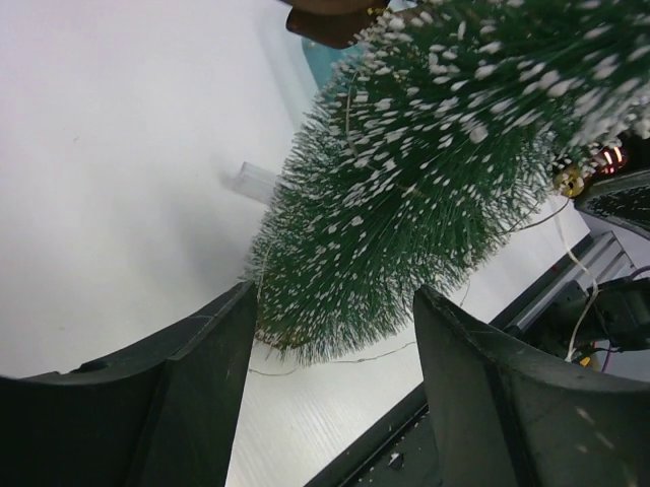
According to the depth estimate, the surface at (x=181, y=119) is 430mm from the camera.
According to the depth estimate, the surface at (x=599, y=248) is 731mm from the camera.
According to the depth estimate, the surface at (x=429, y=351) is 123mm from the camera.
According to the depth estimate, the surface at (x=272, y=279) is 224mm from the camera.
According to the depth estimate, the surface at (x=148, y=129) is 408mm from the camera.
